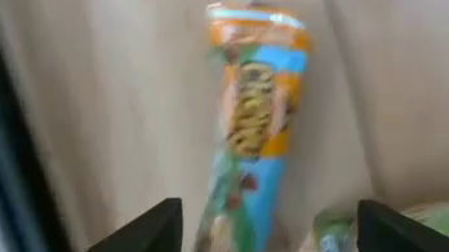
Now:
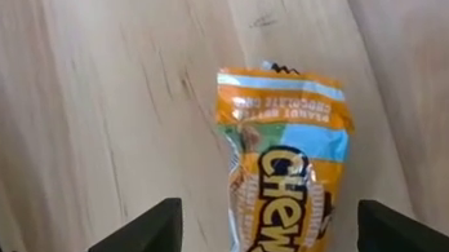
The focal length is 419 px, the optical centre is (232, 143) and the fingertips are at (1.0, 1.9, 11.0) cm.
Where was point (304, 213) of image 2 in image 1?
[272, 109]
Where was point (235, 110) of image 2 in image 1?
[222, 36]
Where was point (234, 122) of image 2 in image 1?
[221, 44]
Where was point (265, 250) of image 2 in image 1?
[241, 135]
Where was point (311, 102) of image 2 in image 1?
[279, 30]
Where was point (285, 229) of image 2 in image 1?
[258, 121]
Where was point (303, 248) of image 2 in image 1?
[270, 136]
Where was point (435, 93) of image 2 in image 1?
[373, 29]
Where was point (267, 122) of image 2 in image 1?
[246, 44]
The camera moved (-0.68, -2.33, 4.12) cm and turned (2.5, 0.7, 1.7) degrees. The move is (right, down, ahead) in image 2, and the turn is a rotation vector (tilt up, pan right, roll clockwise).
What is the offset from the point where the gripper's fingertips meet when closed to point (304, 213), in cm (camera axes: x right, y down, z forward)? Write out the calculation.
In image 1: (272, 109)
Lens distortion: small
Without the rotation = (272, 109) rotated by (-2.5, -0.7, -1.7) degrees = (266, 126)
Shift in y = 126 - 213 = -87 px
Pixels from centre = 126 - 143 = -17 px
Depth = (focal length × move down - pixels from centre × move ahead) / shift = (419 × (-2.33) - (-17) × 4.12) / (-87) = (-976.27 - (-70.04)) / (-87) = -906.23 / (-87) = 10.4 cm
Right of the camera = (x - centre x) × depth / focal length = (304 - 232) × 10.4 / 419 = 1.8 cm
Down from the camera = (y - centre y) × depth / focal length = (213 - 143) × 10.4 / 419 = 1.7 cm
Offset = (right, down, depth) - fingertips = (1.8, 1.7, 10.4) - (1.0, 1.9, 11.0) = (0.8, -0.2, -0.6) cm
Between the fingers? yes
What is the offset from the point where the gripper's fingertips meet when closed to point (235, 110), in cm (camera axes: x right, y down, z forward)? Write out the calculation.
In image 1: (222, 36)
Lens distortion: small
Without the rotation = (222, 36) rotated by (-2.5, -0.7, -1.7) degrees = (214, 56)
Shift in y = 56 - 110 = -54 px
Pixels from centre = 56 - 143 = -87 px
Depth = (focal length × move down - pixels from centre × move ahead) / shift = (419 × (-2.33) - (-87) × 4.12) / (-54) = (-976.27 - (-358.44)) / (-54) = -617.83 / (-54) = 11.4 cm
Right of the camera = (x - centre x) × depth / focal length = (235 - 232) × 11.4 / 419 = 0.1 cm
Down from the camera = (y - centre y) × depth / focal length = (110 - 143) × 11.4 / 419 = -0.9 cm
Offset = (right, down, depth) - fingertips = (0.1, -0.9, 11.4) - (1.0, 1.9, 11.0) = (-0.9, -2.8, 0.4) cm
Between the fingers? no
